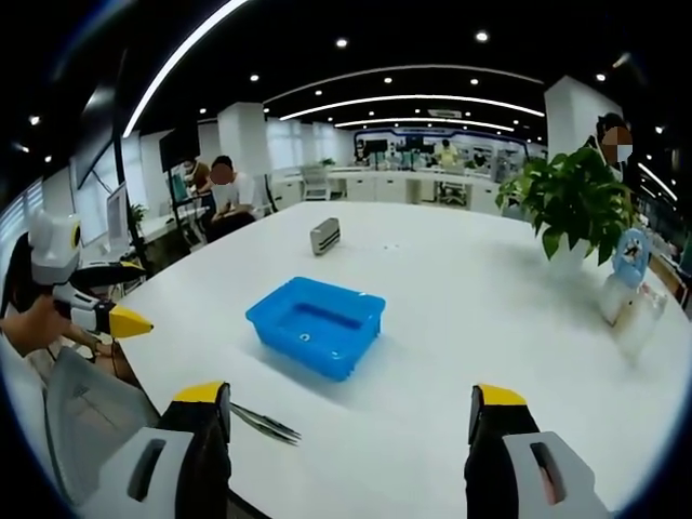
Of the point at (360,439) and the point at (310,362), the one sitting further away is the point at (310,362).
For the point at (490,347) versus the point at (436,278), the deeper object is the point at (436,278).
Along the camera's viewing axis, the point at (183,323) is 0.361 m out.
Looking at the point at (311,115) and the point at (330,207), the one further back is the point at (311,115).
